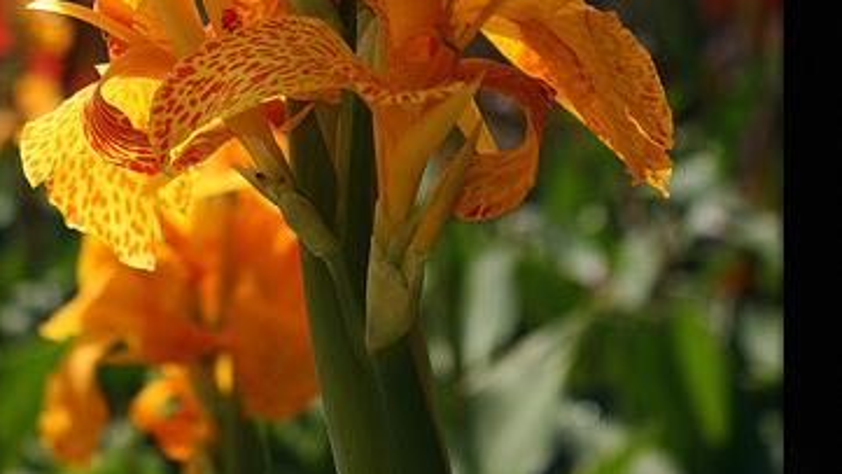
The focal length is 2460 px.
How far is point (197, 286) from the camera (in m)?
0.862
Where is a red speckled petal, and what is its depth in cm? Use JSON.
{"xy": [264, 78], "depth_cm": 60.3}
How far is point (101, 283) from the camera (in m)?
0.866
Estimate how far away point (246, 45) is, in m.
0.611
